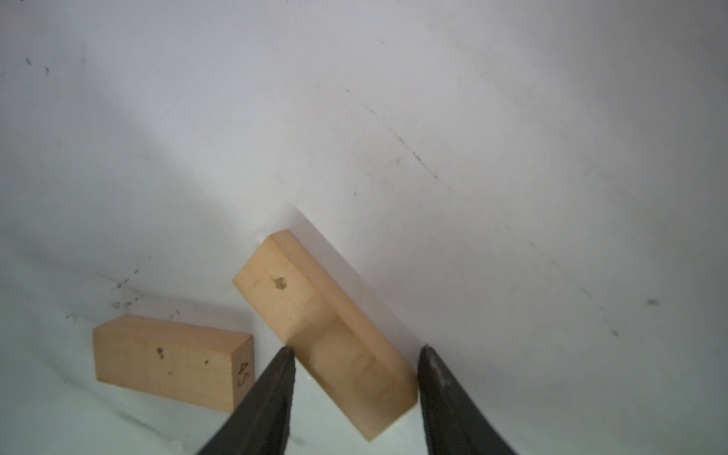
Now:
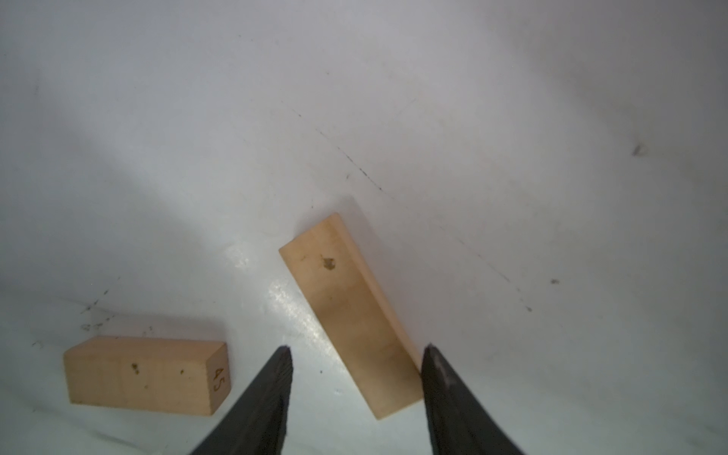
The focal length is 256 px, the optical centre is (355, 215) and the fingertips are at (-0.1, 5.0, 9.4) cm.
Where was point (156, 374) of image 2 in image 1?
[180, 361]
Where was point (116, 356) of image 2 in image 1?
[143, 338]
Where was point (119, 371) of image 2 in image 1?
[144, 354]
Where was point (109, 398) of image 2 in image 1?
[134, 380]
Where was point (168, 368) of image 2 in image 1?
[192, 356]
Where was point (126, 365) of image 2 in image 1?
[151, 349]
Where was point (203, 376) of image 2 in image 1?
[227, 369]
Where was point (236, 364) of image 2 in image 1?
[260, 360]
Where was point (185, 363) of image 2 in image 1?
[211, 353]
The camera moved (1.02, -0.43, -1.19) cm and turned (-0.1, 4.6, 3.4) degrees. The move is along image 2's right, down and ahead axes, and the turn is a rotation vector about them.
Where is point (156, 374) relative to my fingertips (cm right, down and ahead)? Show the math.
In image 1: (180, 361)
Lens distortion: small
With the camera's turn undone = (180, 361) rotated by (0.1, -4.6, -3.4) degrees = (158, 380)
Shift in y = 380 - 374 = 6 px, too small to triangulate
Depth by eye ≈ 11.4 cm
Right of the camera ≈ -8.9 cm
Down from the camera ≈ 6.7 cm
Offset = (right, down, depth) - fingertips = (-8.9, 6.7, 11.4) - (-0.1, 5.0, 9.4) = (-8.8, 1.7, 2.0) cm
Between the fingers? no
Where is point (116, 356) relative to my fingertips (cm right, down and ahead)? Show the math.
In image 1: (143, 338)
Lens distortion: small
With the camera's turn undone = (143, 338) rotated by (0.1, -4.6, -3.4) degrees = (115, 360)
Shift in y = 360 - 356 = 4 px, too small to triangulate
Depth by eye ≈ 11.6 cm
Right of the camera ≈ -10.9 cm
Down from the camera ≈ 6.0 cm
Offset = (right, down, depth) - fingertips = (-10.9, 6.0, 11.6) - (-0.1, 5.0, 9.4) = (-10.8, 1.0, 2.2) cm
Between the fingers? no
